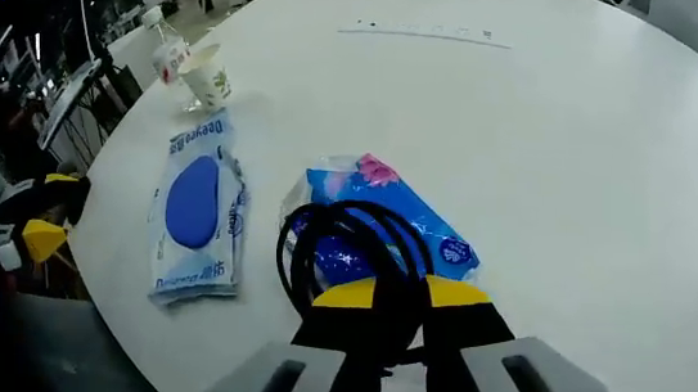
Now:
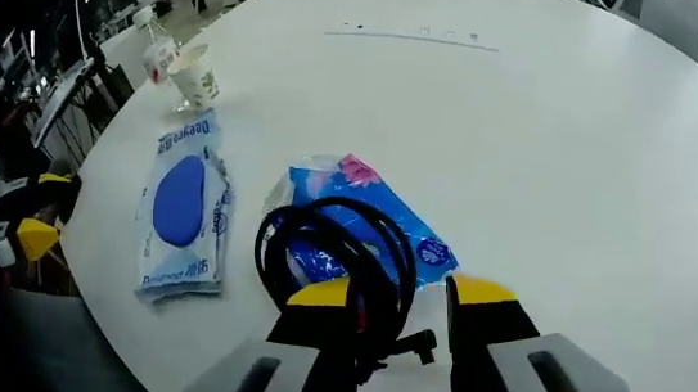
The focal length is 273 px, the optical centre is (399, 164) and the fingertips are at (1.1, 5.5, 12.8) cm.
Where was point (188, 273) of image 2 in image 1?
[203, 275]
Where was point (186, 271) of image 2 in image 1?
[201, 274]
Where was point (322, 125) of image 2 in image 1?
[337, 124]
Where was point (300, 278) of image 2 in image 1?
[319, 280]
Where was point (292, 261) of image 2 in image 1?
[314, 263]
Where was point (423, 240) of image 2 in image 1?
[445, 239]
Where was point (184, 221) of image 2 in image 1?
[198, 223]
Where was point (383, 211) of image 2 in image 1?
[401, 212]
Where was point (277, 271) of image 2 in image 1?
[301, 273]
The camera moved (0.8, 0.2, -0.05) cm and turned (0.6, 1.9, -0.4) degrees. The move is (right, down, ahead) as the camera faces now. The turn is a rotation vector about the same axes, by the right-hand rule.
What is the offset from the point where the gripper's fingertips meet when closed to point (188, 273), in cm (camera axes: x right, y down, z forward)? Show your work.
In image 1: (203, 275)
Lens distortion: too large to triangulate
Estimated depth ~ 16.5 cm
Right of the camera ~ -17.9 cm
Down from the camera ~ 9.2 cm
From the fingertips = (right, down, depth) - fingertips = (-17.9, 9.2, 16.5) - (1.1, 5.5, 12.8) = (-19.0, 3.7, 3.7) cm
Between the fingers? no
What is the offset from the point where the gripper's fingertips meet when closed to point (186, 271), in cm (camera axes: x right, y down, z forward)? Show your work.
In image 1: (201, 274)
Lens distortion: too large to triangulate
Estimated depth ~ 16.6 cm
Right of the camera ~ -18.3 cm
Down from the camera ~ 9.2 cm
From the fingertips = (right, down, depth) - fingertips = (-18.3, 9.2, 16.6) - (1.1, 5.5, 12.8) = (-19.4, 3.7, 3.8) cm
Between the fingers? no
